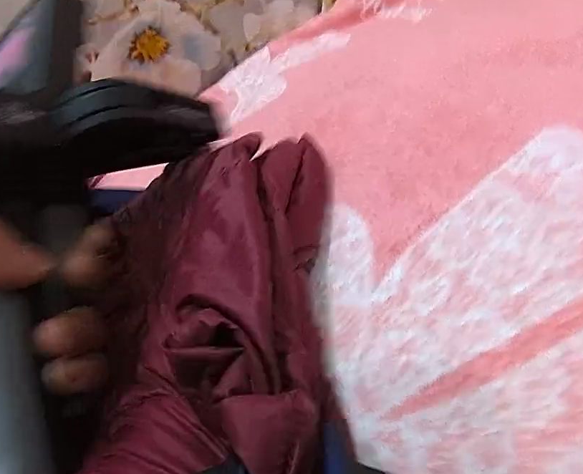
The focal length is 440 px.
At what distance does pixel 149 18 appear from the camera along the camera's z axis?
0.679 m

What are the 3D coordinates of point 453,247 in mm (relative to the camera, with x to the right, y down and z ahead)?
(61, 2, 161)

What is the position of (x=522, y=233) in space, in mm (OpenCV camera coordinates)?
(83, -5, 145)

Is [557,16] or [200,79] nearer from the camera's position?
[557,16]

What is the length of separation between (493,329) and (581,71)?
0.600ft

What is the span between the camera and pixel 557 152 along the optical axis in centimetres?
16.6

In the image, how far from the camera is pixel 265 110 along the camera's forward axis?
1.654ft

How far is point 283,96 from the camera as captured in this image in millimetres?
505

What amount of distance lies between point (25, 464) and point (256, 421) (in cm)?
7.9

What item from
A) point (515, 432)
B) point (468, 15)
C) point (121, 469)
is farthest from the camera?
point (468, 15)

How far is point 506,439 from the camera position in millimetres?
94

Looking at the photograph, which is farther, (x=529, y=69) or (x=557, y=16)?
(x=557, y=16)

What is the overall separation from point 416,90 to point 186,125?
18.6 centimetres

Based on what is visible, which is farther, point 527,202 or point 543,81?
point 543,81

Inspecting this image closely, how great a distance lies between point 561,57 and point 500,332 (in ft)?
0.696

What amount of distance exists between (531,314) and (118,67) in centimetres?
76.2

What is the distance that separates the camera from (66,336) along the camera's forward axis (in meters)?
0.135

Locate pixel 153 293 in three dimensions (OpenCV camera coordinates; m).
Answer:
(-0.051, 0.020, 0.160)

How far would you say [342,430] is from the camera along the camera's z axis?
0.127m

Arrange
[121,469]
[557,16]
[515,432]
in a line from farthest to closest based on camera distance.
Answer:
[557,16] → [121,469] → [515,432]

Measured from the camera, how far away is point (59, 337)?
133 mm

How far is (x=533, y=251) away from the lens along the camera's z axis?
0.136 meters

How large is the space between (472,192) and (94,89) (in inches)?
6.16
